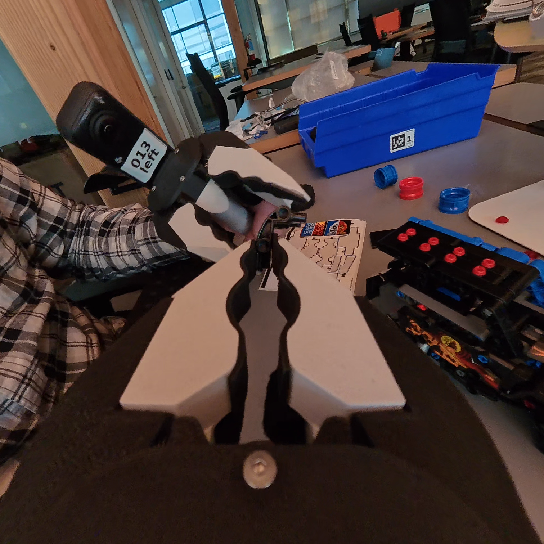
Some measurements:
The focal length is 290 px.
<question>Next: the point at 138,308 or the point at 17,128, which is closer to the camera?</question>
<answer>The point at 138,308</answer>
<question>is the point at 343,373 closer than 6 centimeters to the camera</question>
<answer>No</answer>
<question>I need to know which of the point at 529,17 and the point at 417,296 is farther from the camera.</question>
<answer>The point at 529,17</answer>
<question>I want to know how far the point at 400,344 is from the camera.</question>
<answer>8.0 centimeters</answer>
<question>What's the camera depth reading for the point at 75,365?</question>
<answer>28.8 centimeters</answer>
